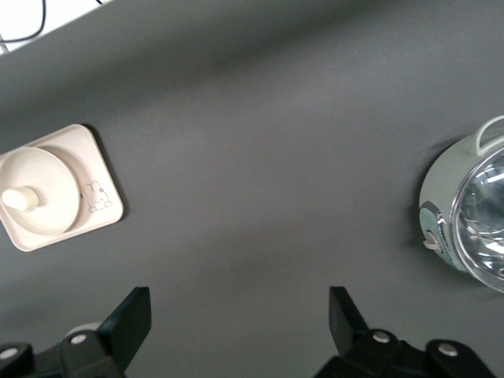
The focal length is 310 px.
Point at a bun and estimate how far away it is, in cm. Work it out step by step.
Position in the image: (15, 198)
Edges: (18, 187), (22, 211)
Size in pixels = √((22 - 18)² + (211 - 187)²) = 24 px
Physical size ≈ 5.4 cm
Distance = focal length × physical size / size in pixels = 310 × 5.4 / 24 = 69.8 cm
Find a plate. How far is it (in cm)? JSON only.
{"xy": [47, 189], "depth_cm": 68.2}
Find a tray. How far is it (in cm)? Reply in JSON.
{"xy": [98, 208], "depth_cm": 67.3}
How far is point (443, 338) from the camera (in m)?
0.620
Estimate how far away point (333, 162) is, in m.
0.583
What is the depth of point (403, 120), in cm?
54.9
